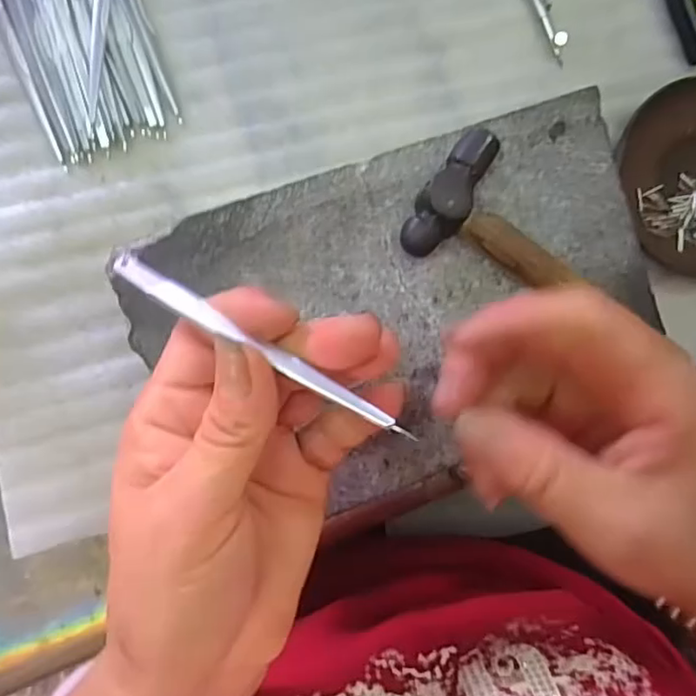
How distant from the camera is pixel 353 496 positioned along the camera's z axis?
11.29 inches

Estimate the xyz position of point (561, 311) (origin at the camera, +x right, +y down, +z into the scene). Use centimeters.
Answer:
(6.3, -1.1, 17.6)

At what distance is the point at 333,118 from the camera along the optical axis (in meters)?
0.328

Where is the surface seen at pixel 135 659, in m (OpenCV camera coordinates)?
(-0.063, 0.091, 0.185)

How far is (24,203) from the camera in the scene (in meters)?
0.307

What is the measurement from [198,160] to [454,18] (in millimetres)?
169

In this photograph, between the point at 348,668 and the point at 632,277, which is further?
the point at 632,277

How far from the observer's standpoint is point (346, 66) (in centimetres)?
32.7

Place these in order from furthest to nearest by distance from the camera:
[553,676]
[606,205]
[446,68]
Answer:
[446,68] > [606,205] > [553,676]

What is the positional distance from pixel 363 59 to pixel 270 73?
53mm

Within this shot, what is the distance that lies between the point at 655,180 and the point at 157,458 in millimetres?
324

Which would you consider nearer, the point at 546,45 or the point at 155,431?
the point at 155,431

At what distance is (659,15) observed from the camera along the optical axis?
353mm

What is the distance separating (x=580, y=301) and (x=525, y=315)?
17 millimetres

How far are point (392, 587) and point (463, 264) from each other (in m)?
0.215

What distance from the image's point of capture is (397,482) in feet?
0.948

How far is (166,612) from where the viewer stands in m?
0.179

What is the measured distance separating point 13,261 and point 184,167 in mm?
100

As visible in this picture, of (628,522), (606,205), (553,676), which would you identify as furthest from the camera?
(606,205)

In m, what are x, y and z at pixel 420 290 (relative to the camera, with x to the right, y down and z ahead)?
(0.034, -0.028, 0.283)

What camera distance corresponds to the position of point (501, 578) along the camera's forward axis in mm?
371

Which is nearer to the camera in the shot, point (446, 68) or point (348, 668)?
point (348, 668)

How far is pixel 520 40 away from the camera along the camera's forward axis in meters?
0.340
